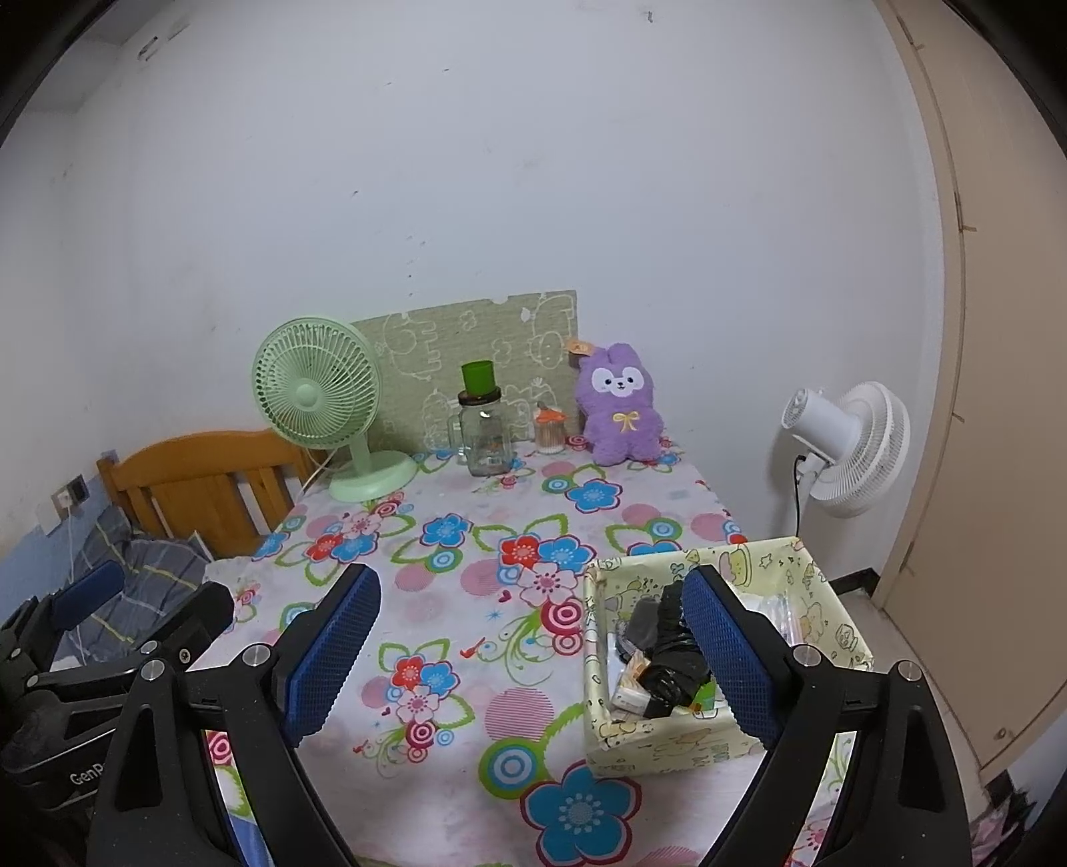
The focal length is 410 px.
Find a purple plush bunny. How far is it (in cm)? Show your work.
Location: (613, 389)
Endpoints: (586, 414), (652, 397)
Size in pixels = √((652 − 586)² + (414 − 397)²) = 68 px
True size ≈ 11.8 cm
Distance from the camera = focal length × true size ÷ size in pixels = 410 × 11.8 ÷ 68 = 71.1 cm
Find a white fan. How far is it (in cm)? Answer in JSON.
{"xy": [857, 437], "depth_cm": 60.0}
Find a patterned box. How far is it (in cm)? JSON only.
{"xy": [768, 567], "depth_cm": 30.8}
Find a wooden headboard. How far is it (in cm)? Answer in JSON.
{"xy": [187, 473], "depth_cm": 79.5}
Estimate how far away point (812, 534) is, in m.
0.956
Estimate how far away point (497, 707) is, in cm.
30.2
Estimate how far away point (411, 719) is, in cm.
29.3
